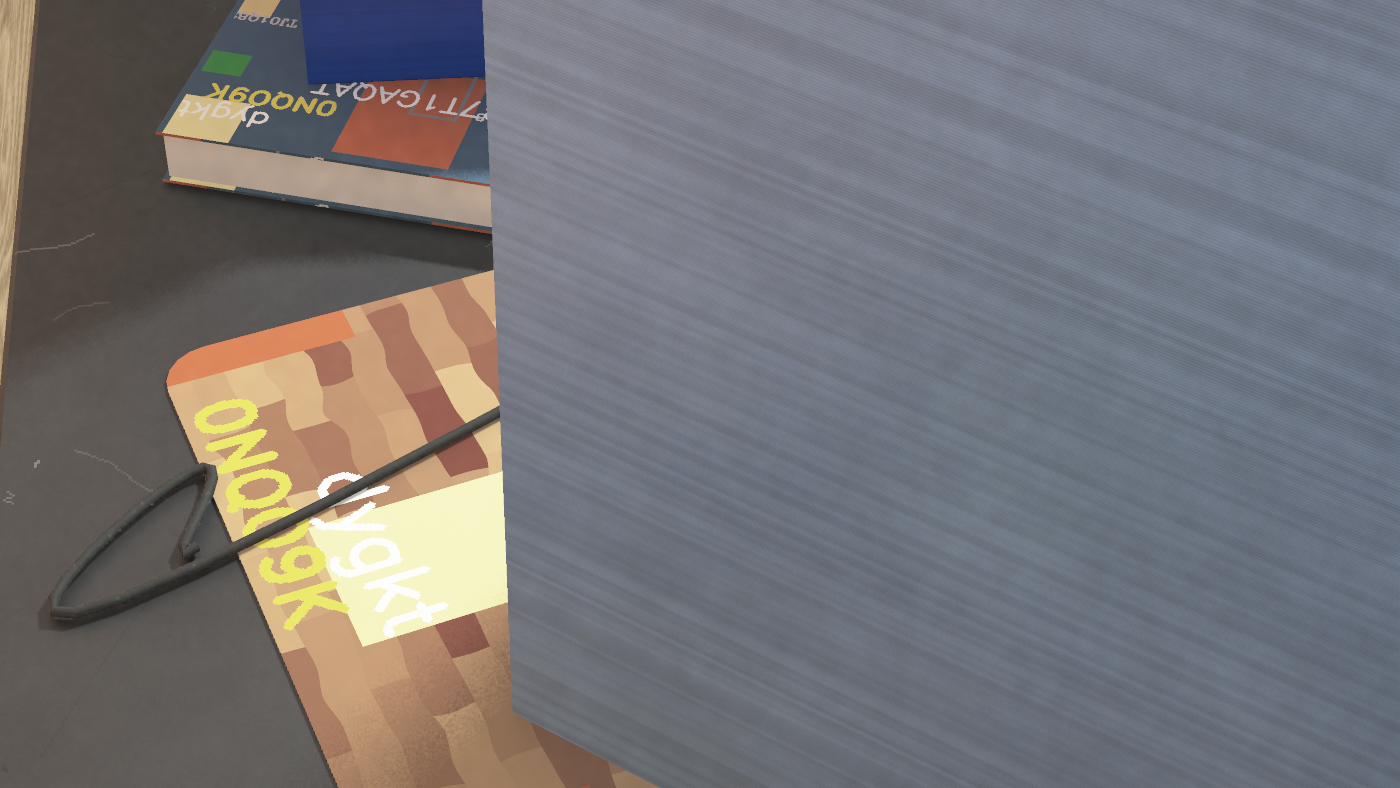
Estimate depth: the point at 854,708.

56.0 centimetres

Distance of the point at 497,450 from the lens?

70.5 centimetres

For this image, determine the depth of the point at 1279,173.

41.4 centimetres

